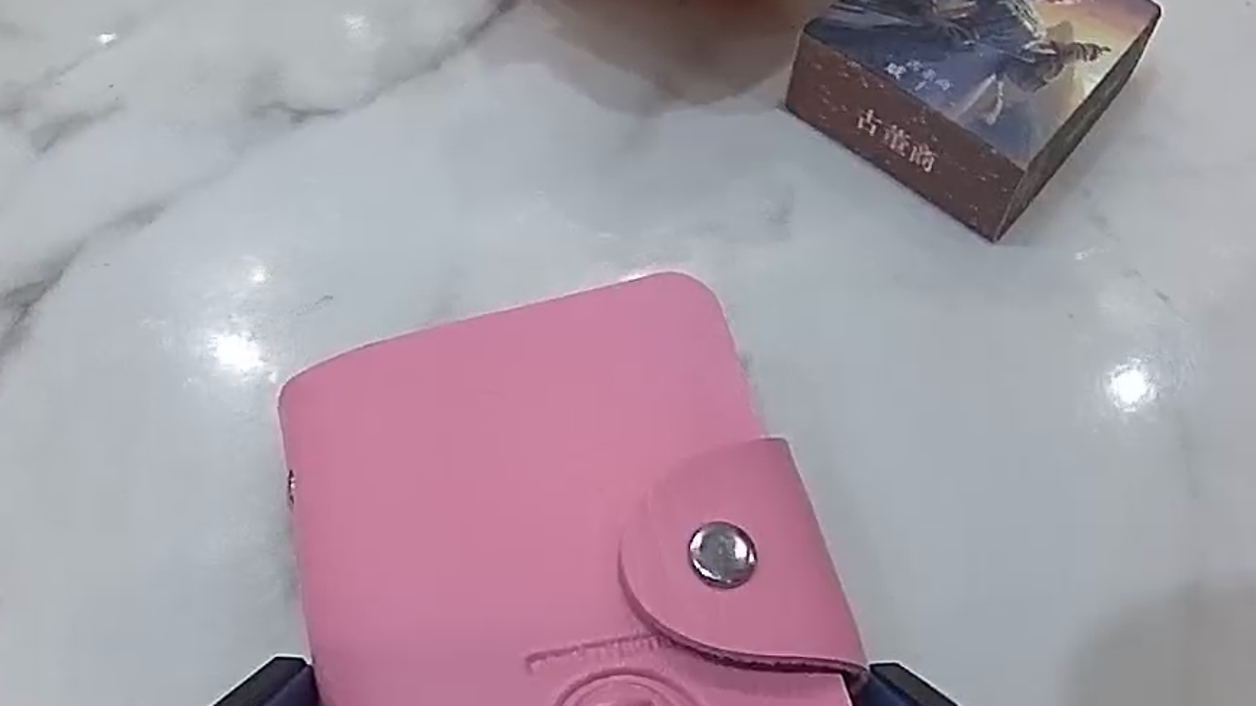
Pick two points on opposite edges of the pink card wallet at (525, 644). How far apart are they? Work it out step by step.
Actual size ≈ 7.1 cm
Edge pixels: (318, 685), (838, 584)
Apparent size = sqrt((838 - 318)^2 + (685 - 584)^2) = 530 px
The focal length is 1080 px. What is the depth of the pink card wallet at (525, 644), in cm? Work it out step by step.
Depth = focal length * actual size / apparent size = 1080 * 7.1 / 530 = 14.5 cm
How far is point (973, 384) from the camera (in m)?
0.20
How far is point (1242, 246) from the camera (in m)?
0.22
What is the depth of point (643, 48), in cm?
24.4
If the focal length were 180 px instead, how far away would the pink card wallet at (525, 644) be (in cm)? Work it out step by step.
Depth = focal length * actual size / apparent size = 180 * 7.1 / 530 = 2.4 cm
